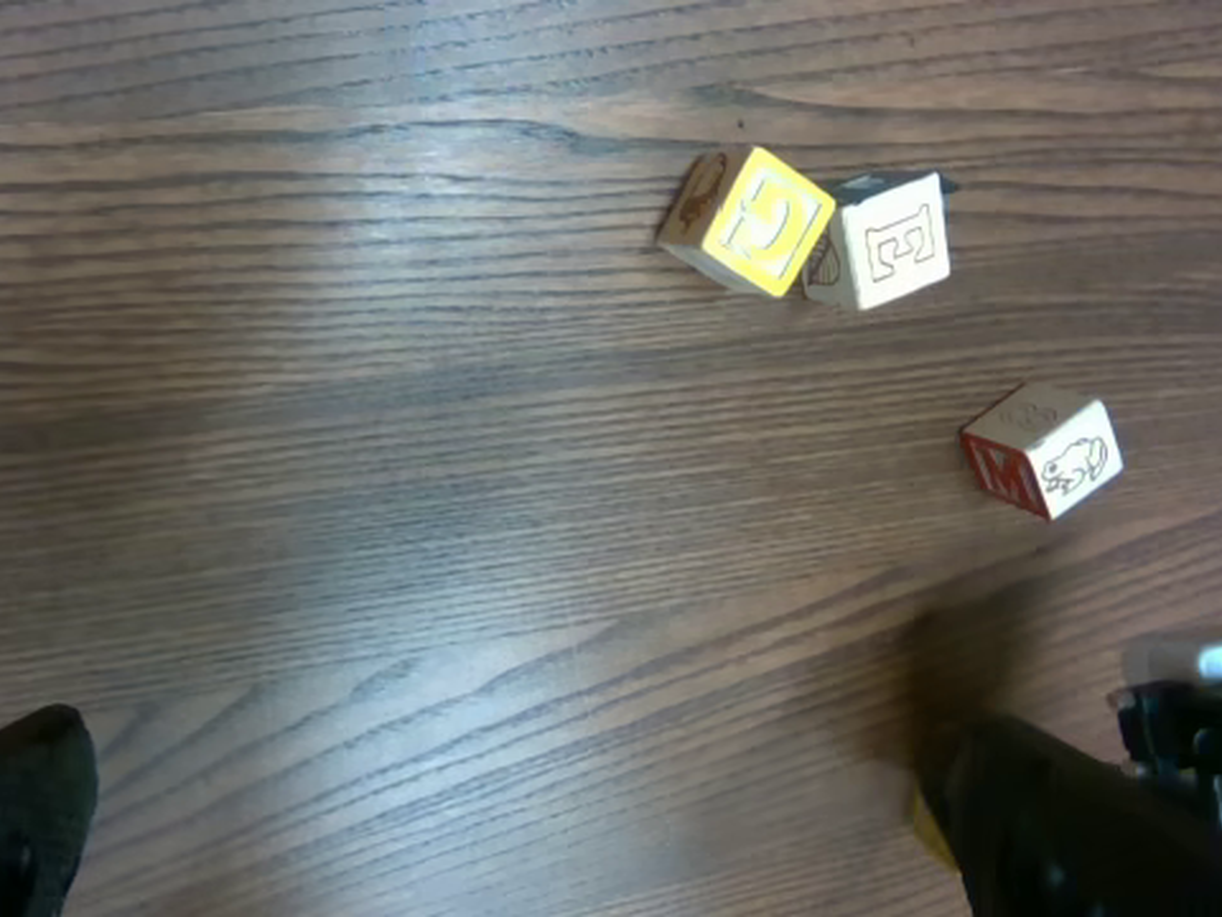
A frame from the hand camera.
Q: How wide is the printed pale block at [882, 253] where the fingers would close on it? [mm] Leave out the unit.
A: 34
Q: Estimate the camera's range to the printed pale block at [882, 253]. [mm] Leave out the unit.
A: 227
